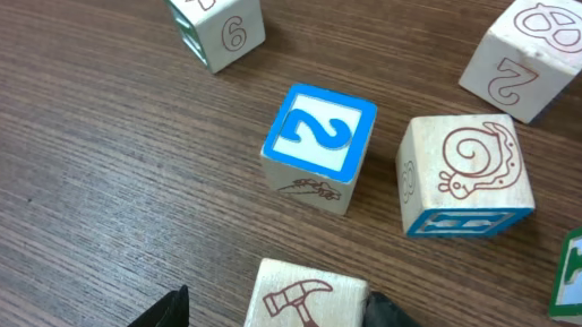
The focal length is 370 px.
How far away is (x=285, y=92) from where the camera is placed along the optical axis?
0.16 meters

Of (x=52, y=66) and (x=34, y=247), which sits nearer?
(x=34, y=247)

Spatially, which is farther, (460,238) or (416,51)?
(416,51)

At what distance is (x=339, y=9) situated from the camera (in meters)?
0.18

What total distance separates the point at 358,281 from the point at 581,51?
10.6 cm

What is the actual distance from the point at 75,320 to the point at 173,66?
0.379 feet

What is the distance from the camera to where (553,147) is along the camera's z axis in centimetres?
14.4

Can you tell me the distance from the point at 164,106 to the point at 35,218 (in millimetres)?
70

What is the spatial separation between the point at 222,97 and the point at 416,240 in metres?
0.10

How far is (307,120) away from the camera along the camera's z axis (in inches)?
4.74

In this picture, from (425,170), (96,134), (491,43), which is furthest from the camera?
(96,134)

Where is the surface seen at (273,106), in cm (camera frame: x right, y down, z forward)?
(-0.8, -2.4, 16.0)

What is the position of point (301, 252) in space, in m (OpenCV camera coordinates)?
(0.004, 0.032, 0.132)

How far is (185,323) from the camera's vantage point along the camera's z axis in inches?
3.68

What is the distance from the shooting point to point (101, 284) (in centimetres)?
13.1

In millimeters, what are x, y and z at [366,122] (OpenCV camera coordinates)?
(24, -13, 118)

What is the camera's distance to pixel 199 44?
15.7 cm

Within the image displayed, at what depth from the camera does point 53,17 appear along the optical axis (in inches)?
7.69

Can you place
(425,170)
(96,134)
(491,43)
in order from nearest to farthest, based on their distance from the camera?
(425,170) → (491,43) → (96,134)

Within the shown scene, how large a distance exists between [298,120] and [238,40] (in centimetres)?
6.5

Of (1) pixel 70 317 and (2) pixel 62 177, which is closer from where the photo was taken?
(1) pixel 70 317

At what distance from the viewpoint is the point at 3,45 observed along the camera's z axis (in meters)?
0.19
